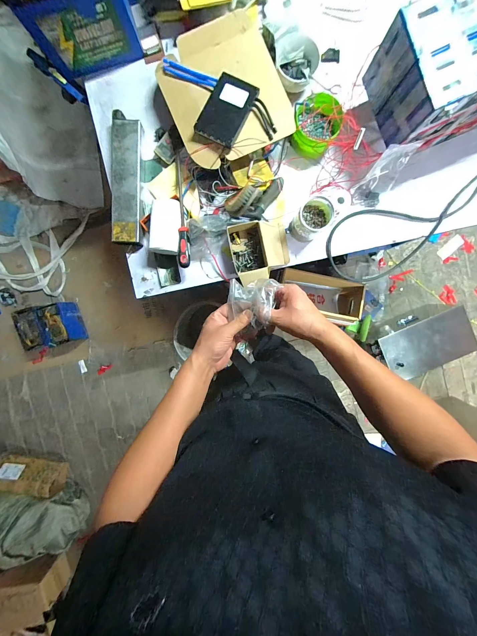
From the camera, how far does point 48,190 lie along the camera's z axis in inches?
50.17

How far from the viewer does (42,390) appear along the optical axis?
1508mm

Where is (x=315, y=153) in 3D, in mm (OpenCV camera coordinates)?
(202, -432, 627)

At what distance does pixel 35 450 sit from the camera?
1.482m

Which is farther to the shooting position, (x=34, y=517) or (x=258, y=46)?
(x=34, y=517)

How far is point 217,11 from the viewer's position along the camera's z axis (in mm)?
633

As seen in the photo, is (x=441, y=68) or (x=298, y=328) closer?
(x=298, y=328)

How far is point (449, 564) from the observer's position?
173 mm

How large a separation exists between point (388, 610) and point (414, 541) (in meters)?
0.050

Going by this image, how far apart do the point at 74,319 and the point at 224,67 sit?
1352 mm

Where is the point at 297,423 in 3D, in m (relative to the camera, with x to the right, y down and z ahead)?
(0.078, 0.138, 0.314)

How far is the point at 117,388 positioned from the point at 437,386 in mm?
1959

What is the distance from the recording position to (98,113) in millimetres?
659

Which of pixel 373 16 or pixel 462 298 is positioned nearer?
pixel 373 16

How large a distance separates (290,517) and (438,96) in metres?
0.733

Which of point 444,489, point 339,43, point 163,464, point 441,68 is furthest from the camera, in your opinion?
point 339,43

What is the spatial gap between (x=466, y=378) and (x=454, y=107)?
155.7 cm

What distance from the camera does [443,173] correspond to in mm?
681

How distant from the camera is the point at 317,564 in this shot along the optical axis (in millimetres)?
179

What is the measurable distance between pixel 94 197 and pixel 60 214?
0.708 ft

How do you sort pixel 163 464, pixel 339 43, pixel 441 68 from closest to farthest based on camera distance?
pixel 163 464 → pixel 441 68 → pixel 339 43

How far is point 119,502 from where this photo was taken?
31.0 cm

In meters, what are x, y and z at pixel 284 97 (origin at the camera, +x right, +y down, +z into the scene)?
(0.112, -0.542, 0.588)
